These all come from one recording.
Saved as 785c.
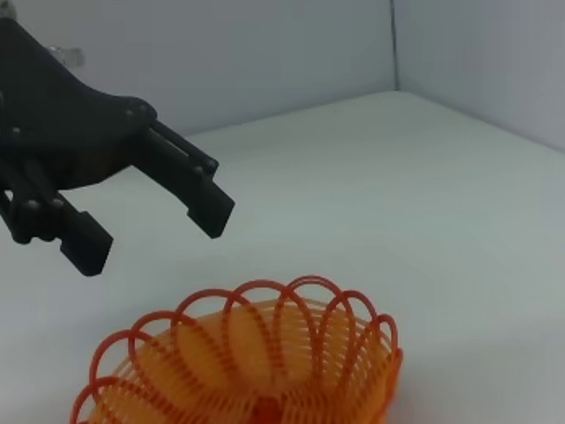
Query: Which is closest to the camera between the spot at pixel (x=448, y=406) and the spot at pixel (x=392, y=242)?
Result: The spot at pixel (x=448, y=406).
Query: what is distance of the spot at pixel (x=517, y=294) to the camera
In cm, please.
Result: 56.9 cm.
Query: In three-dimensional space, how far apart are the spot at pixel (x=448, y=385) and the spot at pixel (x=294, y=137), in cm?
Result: 45.8 cm.
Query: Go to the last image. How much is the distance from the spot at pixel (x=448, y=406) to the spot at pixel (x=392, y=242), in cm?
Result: 20.0 cm.
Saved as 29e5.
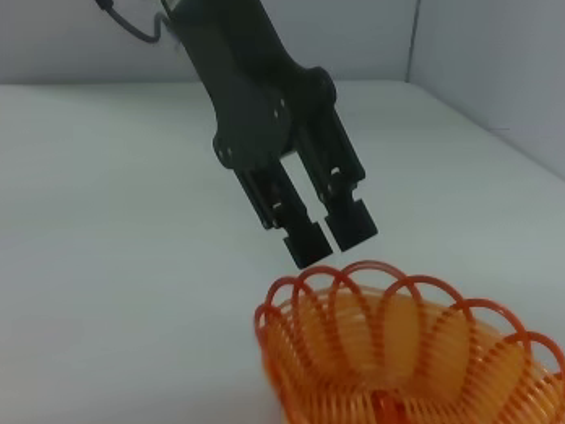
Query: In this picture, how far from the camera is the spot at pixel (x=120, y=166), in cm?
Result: 72.8 cm.
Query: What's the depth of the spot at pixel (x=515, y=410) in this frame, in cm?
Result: 43.4 cm.
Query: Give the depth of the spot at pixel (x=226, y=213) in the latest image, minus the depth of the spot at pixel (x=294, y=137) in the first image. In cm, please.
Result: -25.1 cm.
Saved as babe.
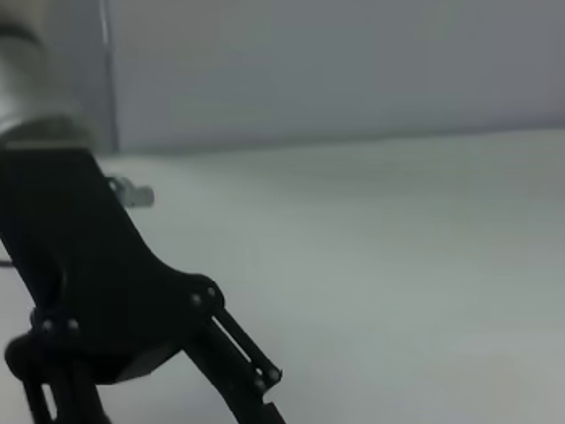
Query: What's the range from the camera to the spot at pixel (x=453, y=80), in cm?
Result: 80.2 cm.
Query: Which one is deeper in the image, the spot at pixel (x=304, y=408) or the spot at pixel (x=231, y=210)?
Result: The spot at pixel (x=231, y=210).
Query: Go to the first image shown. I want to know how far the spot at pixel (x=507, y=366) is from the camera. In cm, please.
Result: 49.9 cm.
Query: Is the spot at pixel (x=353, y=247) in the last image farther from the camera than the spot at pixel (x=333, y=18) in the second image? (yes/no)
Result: No.
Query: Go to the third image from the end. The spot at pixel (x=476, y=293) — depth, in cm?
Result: 57.8 cm.
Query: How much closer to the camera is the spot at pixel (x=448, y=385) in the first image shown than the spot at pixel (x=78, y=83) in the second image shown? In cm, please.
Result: 42.9 cm.
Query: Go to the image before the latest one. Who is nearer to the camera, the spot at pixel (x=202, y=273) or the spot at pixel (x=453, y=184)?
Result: The spot at pixel (x=202, y=273).
